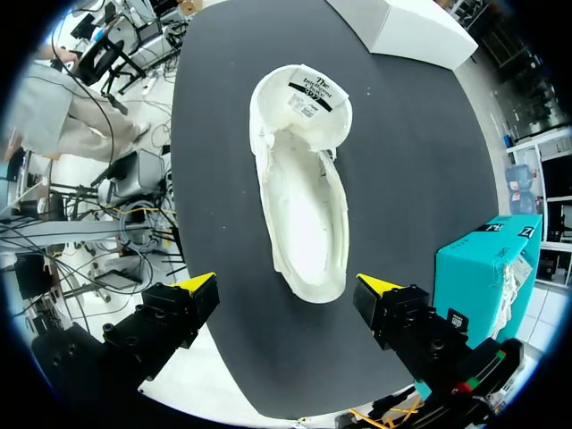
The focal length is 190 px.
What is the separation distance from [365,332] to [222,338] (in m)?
0.24

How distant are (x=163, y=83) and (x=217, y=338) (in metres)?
1.77

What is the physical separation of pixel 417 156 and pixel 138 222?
119.2 centimetres

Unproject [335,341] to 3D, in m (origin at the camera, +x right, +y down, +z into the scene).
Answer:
(0.079, 0.217, 0.251)

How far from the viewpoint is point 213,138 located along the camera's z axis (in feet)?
0.86

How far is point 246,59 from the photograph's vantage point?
0.871ft

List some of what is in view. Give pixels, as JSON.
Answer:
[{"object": "shoe", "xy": [304, 197]}, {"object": "tongue", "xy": [307, 96]}]

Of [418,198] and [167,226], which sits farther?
[167,226]

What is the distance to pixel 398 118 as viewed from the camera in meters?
0.26

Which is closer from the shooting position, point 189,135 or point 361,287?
point 361,287

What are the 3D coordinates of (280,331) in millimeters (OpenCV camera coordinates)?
(-12, 189, 254)

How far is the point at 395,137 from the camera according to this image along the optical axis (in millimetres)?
256

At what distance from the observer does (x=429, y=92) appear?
10.06 inches

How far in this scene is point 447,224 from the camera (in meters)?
0.25

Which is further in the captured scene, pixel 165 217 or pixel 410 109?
pixel 165 217

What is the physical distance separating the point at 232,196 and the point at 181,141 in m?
0.14

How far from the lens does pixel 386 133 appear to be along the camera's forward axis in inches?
10.09

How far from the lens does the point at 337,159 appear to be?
25.7cm
